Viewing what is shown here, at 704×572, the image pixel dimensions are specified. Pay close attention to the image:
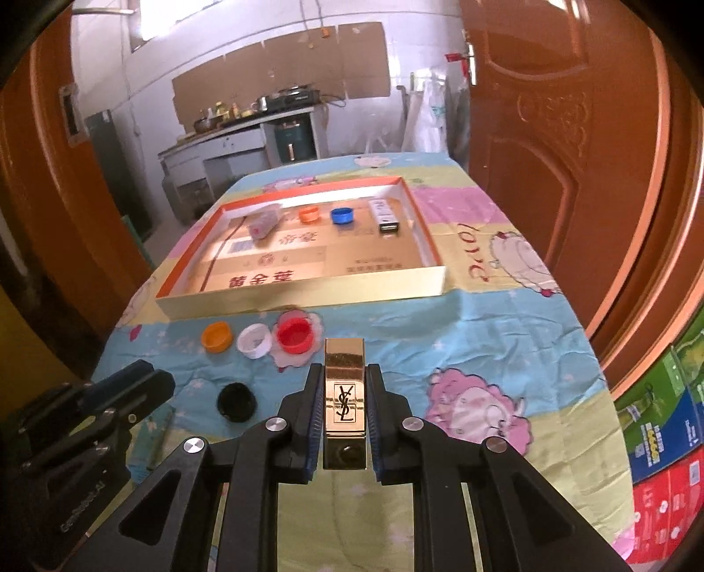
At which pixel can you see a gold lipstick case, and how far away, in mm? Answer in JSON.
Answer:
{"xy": [344, 398], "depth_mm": 107}

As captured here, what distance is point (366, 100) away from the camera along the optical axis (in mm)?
1620

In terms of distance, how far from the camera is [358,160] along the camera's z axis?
574mm

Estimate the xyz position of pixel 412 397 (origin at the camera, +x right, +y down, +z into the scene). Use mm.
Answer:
(45, 66, 175)

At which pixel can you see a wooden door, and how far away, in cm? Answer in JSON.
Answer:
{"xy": [550, 154], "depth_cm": 43.4}

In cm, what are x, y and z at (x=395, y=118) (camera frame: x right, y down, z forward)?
(36.6, -138.6, 170.1)

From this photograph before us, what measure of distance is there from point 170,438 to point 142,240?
2.90m

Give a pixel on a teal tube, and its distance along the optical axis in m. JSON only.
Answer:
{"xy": [154, 436], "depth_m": 0.160}

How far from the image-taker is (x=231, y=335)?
0.23m

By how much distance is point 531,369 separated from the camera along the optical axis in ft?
0.56

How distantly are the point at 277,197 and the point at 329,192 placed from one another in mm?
82

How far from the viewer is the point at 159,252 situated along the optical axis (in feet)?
6.10

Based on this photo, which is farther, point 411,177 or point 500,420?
point 411,177

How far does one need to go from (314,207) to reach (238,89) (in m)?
2.11

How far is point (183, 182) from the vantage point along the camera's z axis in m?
1.64

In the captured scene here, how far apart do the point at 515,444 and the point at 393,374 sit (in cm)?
10.4

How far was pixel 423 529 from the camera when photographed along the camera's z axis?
1.63 inches

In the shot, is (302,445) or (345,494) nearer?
(302,445)

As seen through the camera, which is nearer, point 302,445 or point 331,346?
point 302,445

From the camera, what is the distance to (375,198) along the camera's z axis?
0.39 m
